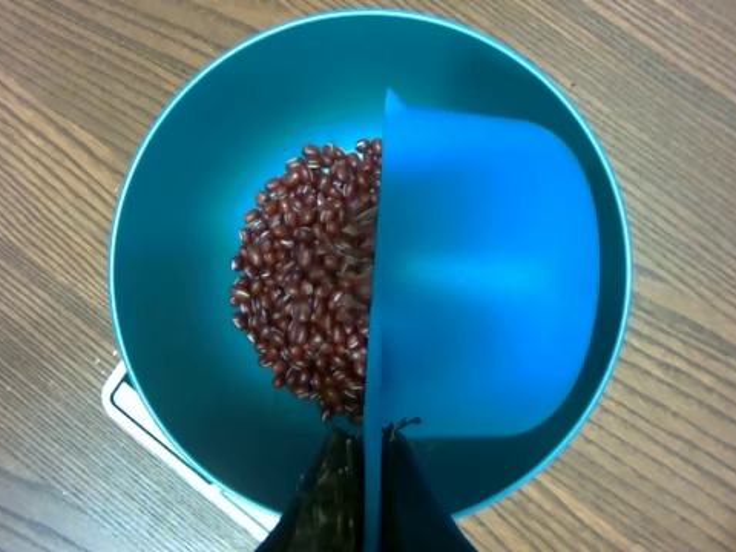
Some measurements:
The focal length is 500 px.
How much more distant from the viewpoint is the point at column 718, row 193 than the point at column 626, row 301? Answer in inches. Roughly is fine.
4 inches
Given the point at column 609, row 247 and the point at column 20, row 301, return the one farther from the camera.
the point at column 20, row 301
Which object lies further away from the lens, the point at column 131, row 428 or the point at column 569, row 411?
the point at column 131, row 428
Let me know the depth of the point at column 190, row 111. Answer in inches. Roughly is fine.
7 inches
